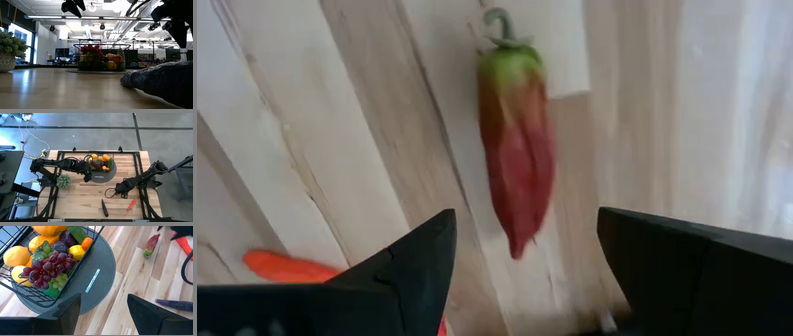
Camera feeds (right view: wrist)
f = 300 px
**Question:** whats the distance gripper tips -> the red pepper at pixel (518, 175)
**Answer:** around 60 mm

